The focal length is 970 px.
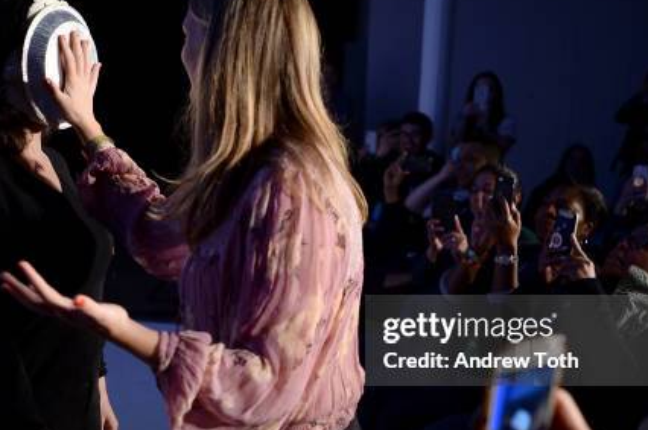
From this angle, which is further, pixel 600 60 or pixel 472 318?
pixel 600 60

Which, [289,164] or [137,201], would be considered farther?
[137,201]

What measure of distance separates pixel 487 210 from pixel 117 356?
180 centimetres

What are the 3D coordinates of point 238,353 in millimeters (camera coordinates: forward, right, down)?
(1092, -98, 157)

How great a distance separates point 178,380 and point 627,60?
20.7ft

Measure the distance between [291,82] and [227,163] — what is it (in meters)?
0.13

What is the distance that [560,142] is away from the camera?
22.7 ft

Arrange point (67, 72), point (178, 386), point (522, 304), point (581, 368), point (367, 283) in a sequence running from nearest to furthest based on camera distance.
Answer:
point (178, 386)
point (67, 72)
point (581, 368)
point (522, 304)
point (367, 283)

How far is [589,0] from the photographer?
677 cm

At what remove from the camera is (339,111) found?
582 cm

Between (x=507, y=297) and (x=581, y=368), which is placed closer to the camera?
(x=581, y=368)

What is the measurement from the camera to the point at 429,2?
6581mm

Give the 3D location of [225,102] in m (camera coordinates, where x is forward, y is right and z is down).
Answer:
(1.17, -0.12, -0.14)

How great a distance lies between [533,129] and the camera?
688 cm

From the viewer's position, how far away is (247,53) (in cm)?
118

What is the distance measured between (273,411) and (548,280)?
1.63 meters

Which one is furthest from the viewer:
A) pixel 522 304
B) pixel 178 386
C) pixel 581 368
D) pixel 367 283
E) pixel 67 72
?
pixel 367 283

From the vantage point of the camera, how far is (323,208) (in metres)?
1.13

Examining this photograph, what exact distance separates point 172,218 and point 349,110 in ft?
18.8

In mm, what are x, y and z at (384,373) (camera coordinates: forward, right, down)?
(2795, 173, 457)

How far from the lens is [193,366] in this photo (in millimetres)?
1069

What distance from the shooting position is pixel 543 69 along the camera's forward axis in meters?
6.81

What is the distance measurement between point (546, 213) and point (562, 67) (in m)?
3.85
